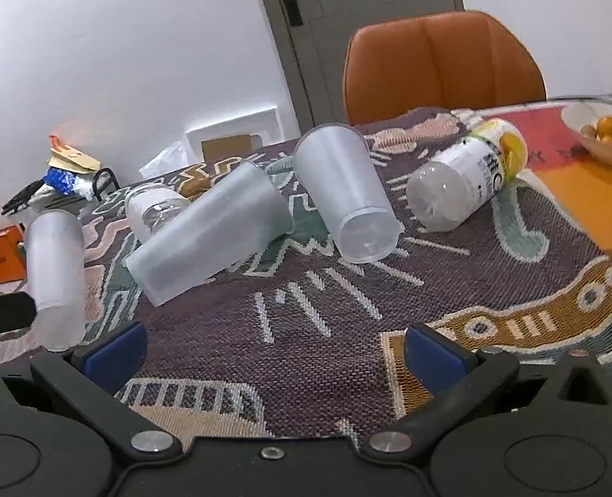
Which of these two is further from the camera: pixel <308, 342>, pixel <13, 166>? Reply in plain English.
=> Pixel <13, 166> is farther.
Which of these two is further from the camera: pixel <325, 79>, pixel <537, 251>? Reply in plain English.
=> Pixel <325, 79> is farther.
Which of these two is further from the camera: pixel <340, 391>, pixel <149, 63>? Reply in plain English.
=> Pixel <149, 63> is farther.
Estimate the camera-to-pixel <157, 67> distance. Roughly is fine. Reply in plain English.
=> 5 ft.
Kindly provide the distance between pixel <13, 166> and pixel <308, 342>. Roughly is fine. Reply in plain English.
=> Best guess: 8 ft.
